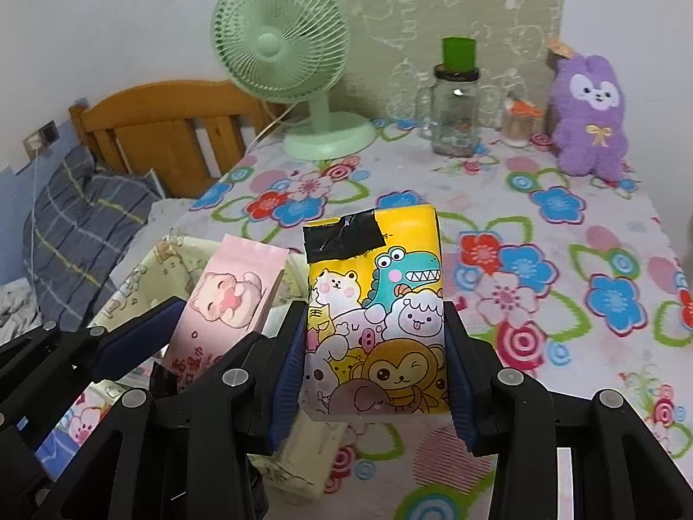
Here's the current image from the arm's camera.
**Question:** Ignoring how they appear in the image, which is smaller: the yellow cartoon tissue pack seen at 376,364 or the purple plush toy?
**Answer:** The yellow cartoon tissue pack.

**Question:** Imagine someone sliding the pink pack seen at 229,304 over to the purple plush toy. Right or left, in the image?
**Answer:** Right.

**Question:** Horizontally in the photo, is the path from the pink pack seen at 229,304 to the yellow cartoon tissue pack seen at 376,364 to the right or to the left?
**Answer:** Right.

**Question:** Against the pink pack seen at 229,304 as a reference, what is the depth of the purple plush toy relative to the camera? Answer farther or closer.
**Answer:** Farther.

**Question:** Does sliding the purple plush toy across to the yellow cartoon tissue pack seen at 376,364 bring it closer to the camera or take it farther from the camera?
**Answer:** Closer.

